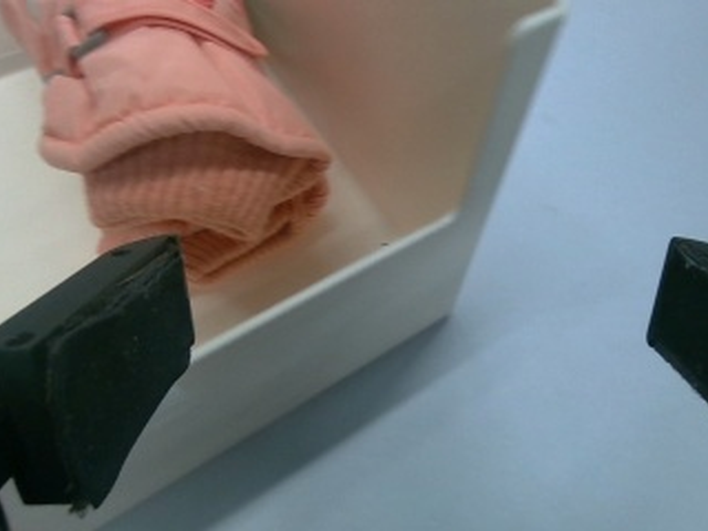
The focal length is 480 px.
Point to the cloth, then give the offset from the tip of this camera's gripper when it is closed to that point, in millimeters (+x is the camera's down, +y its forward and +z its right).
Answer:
[175, 142], offset (-40, 42, -73)

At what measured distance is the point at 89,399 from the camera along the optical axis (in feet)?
0.217

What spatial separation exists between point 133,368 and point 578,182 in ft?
0.807

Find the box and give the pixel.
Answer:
(408,275)

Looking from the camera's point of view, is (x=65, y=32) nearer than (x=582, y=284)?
Yes

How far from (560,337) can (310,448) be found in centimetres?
12.0

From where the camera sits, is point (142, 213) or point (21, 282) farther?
point (21, 282)

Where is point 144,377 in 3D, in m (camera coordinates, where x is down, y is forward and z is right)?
(0.018, 0.078, -0.033)

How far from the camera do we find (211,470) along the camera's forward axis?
18.9 cm

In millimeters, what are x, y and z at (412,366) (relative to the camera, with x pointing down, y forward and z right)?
(44, 207, 26)

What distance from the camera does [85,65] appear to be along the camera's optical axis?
15.4cm

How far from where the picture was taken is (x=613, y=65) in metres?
0.303

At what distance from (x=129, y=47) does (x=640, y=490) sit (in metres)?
0.242

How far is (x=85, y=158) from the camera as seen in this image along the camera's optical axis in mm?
147

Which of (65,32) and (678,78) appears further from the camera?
(678,78)

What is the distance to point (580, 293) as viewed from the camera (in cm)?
22.3

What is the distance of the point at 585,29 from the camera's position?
0.320 metres

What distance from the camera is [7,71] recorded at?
11.66 inches

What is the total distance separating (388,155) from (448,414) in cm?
11.2
